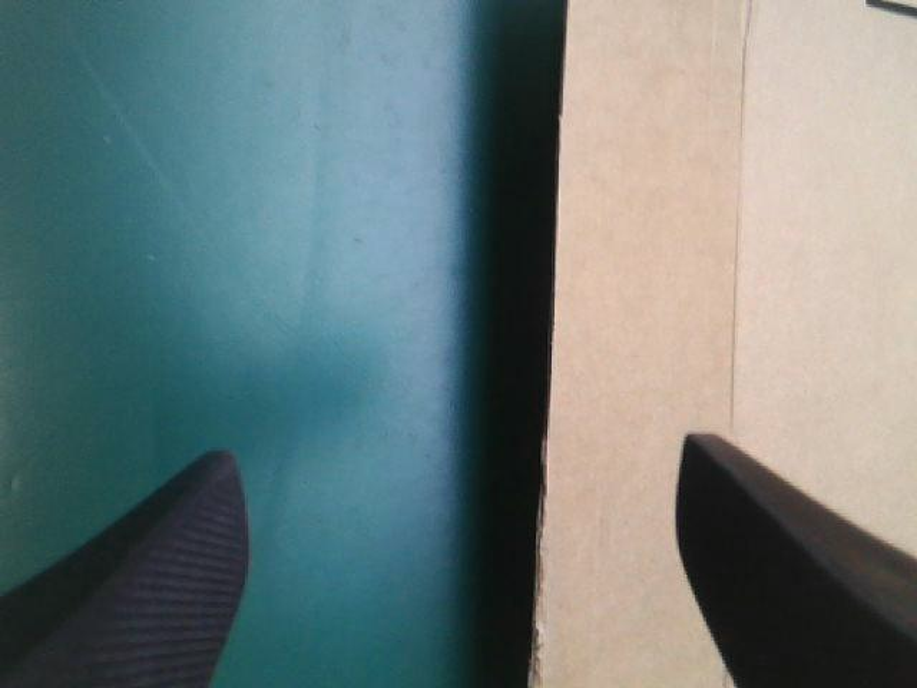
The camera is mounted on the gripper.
forward gap from fingertips along the approach axis to the teal-green cover at column 217, row 258: 3.5 inches
Vertical end effector aim correction toward the teal-green cover at column 217, row 258 (wrist cam): Up
left/right shift for the teal-green cover at column 217, row 258: Left 2.6 inches
